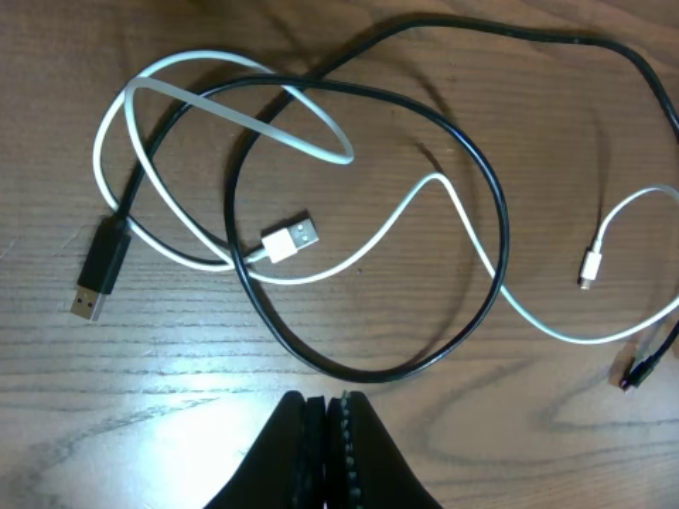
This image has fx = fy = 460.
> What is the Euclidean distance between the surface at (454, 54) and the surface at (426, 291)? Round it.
about 13cm
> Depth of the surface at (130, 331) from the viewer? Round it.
about 21cm
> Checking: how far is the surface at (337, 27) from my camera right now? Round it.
about 22cm
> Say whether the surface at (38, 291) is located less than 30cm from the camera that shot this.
yes
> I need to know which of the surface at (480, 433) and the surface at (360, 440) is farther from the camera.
the surface at (480, 433)
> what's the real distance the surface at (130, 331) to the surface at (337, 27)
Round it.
about 17cm
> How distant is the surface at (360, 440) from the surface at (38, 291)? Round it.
about 18cm
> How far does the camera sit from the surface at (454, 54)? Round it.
about 24cm
